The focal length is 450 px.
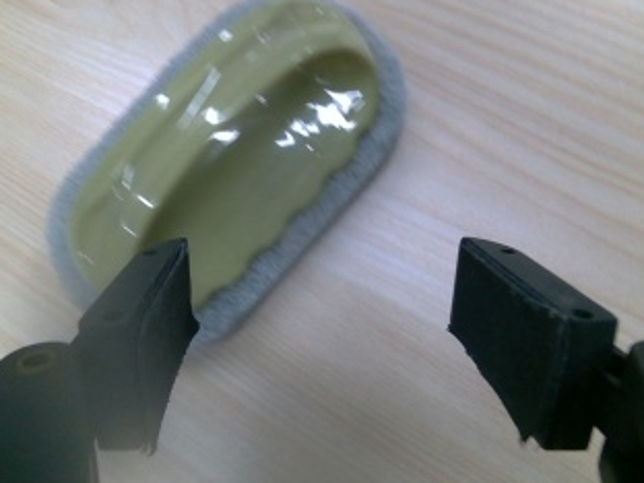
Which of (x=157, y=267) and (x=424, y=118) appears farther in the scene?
(x=424, y=118)

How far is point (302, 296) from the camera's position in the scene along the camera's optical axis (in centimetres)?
16.5

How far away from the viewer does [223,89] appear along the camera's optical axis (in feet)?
0.452

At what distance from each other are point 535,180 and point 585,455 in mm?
94

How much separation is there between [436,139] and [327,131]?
0.047 meters

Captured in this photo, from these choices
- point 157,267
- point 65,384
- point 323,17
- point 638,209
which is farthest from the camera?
point 638,209

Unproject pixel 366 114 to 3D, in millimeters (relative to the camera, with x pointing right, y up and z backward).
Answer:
(14, 42, -152)

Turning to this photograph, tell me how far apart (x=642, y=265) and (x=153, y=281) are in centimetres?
16.5

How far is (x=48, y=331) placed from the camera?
16.3cm

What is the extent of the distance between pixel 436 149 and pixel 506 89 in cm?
3.5

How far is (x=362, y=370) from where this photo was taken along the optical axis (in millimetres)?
161

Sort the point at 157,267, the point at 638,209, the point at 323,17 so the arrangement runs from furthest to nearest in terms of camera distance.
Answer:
the point at 638,209 > the point at 323,17 > the point at 157,267

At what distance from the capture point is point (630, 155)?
0.170m

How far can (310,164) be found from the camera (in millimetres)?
150

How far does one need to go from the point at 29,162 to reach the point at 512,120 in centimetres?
19.0

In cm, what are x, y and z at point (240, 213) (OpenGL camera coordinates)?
(-2.8, 0.9, -14.9)

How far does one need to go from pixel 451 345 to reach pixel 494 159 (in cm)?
6.9

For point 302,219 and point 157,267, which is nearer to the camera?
point 157,267

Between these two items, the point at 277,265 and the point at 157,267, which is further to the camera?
the point at 277,265

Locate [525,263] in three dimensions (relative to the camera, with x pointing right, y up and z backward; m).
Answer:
(0.038, -0.004, -0.088)

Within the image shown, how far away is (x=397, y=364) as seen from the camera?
0.529ft

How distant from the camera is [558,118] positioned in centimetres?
17.2

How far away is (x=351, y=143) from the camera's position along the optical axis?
0.502 feet
